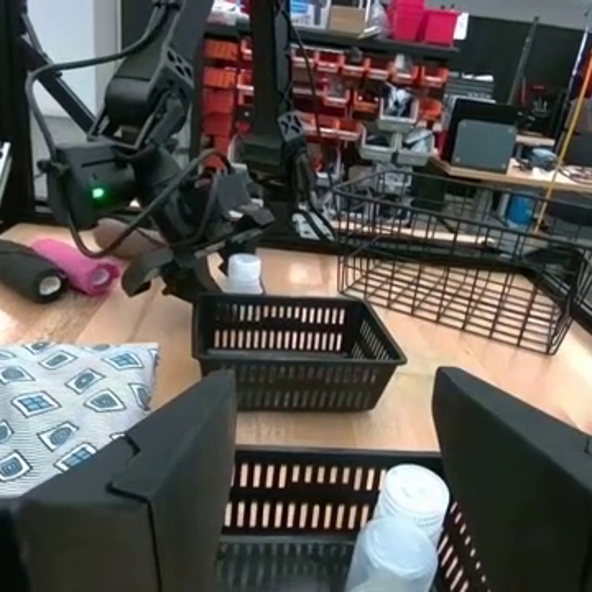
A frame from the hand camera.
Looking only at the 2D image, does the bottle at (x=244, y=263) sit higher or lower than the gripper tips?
higher
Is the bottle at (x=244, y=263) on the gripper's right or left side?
left
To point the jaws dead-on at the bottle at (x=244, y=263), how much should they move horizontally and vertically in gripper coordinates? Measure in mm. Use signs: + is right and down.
-53, 96
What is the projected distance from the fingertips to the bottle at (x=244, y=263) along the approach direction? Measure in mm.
424
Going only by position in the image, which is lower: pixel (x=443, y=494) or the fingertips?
pixel (x=443, y=494)
